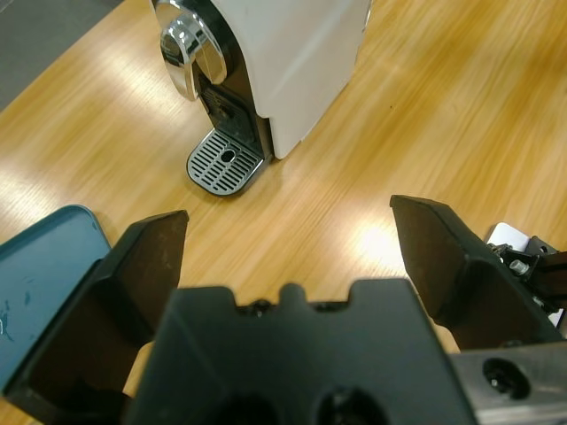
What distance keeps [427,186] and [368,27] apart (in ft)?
0.930

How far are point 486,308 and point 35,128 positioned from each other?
56.5 cm

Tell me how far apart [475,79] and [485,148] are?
118 mm

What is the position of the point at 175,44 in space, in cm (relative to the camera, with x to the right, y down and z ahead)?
(-8.0, -13.1, 18.4)

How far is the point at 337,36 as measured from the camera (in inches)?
10.62

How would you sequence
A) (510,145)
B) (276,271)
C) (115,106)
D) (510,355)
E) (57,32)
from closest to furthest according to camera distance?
(510,355) < (276,271) < (510,145) < (115,106) < (57,32)

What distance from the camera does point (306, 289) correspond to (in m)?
0.317

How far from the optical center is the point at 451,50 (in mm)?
404

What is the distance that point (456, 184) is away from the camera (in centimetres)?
34.7

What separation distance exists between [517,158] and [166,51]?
43.5 centimetres

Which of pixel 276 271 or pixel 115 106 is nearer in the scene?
pixel 276 271

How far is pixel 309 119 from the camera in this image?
34.4cm

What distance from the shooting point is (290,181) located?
0.354m

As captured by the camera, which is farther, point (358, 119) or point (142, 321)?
point (358, 119)

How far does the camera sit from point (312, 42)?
238 mm

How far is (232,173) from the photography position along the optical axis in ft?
1.094

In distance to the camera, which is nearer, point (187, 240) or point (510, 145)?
point (187, 240)

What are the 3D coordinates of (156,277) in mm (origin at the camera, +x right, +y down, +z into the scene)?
(-46, 17, 91)

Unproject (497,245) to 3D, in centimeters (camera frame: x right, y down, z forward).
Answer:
(25.0, 1.9, 31.5)

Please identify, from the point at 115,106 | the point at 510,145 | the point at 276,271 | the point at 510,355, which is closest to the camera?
the point at 510,355

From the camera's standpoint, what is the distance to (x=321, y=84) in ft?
1.015

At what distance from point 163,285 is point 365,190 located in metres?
0.301

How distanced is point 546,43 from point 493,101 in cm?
17.3
